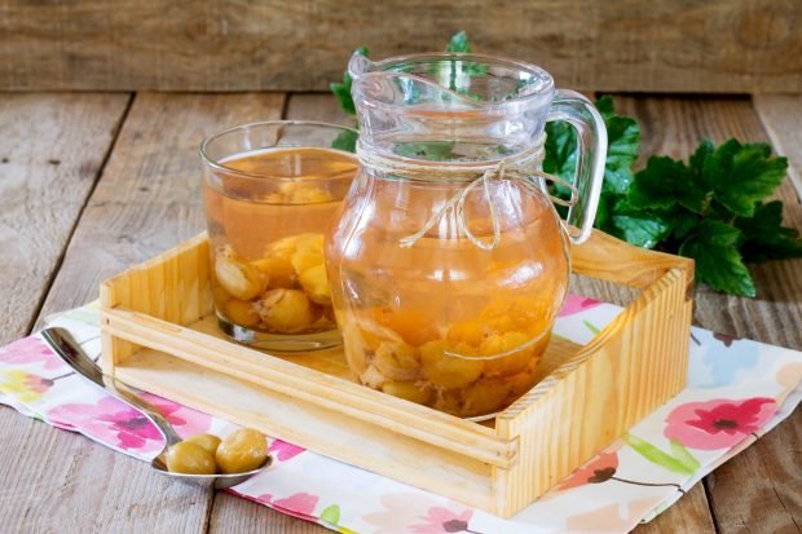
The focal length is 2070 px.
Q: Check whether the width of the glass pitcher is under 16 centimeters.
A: yep
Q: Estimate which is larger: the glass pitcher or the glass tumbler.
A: the glass pitcher
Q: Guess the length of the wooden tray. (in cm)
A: 27.7 centimeters
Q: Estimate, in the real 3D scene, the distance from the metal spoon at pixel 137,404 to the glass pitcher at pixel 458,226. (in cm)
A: 19.5 centimeters
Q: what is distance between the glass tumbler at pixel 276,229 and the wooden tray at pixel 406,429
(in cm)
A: 15.5 centimeters
